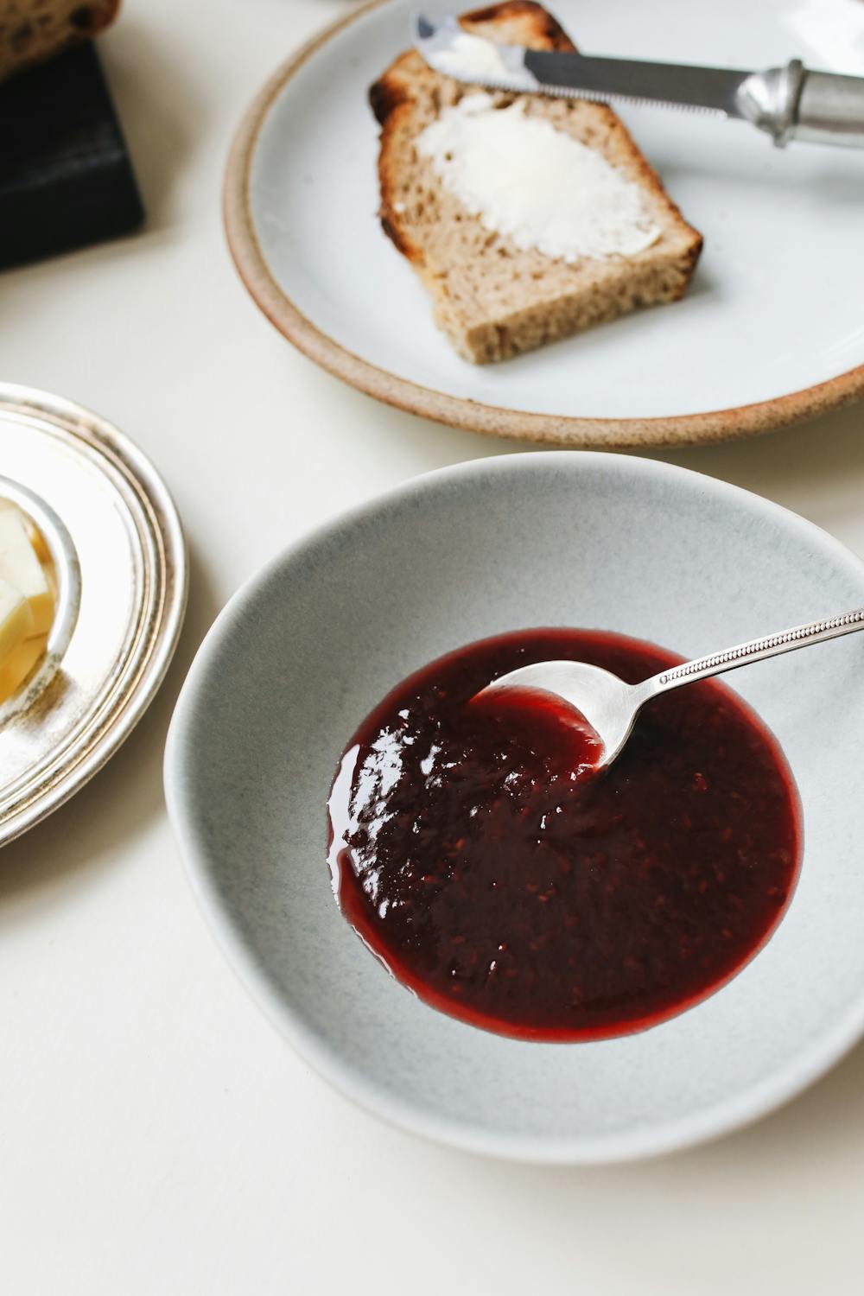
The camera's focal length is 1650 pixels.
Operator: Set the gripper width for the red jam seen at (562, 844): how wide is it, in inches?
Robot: Approx. 3.5 in
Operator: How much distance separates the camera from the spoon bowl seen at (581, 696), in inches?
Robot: Approx. 13.2 in
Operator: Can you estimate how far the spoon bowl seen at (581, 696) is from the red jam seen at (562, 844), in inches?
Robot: Approx. 1.4 in
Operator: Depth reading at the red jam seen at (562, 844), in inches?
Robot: Approx. 12.5 in
